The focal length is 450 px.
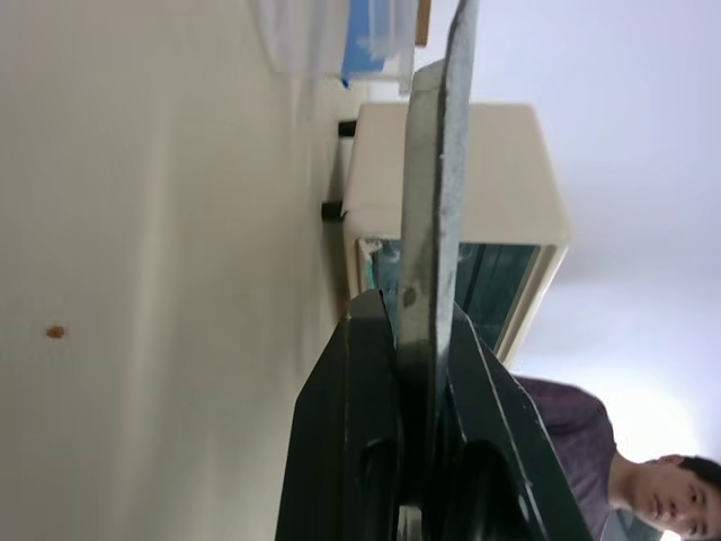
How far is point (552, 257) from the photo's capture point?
33.2 centimetres

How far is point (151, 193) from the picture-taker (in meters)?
0.10

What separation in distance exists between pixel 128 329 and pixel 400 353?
0.06m

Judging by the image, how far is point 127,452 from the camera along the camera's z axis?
94 mm

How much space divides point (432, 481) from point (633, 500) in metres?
1.13

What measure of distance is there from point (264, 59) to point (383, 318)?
13.5cm

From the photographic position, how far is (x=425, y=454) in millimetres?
61

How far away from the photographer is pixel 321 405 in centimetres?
6.1

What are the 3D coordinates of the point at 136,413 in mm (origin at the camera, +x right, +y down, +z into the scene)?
(-50, 32, 98)

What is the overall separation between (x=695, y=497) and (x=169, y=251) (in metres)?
1.19

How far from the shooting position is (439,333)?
0.06 metres

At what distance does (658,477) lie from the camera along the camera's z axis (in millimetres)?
922

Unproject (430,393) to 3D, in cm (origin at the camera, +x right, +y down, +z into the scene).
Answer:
(1.0, 1.7, 6.1)

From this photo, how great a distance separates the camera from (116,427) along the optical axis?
0.09 meters

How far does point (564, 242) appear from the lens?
316 mm

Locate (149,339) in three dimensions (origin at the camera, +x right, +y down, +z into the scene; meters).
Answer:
(-0.049, 0.016, 0.102)

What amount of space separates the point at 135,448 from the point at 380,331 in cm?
6.5
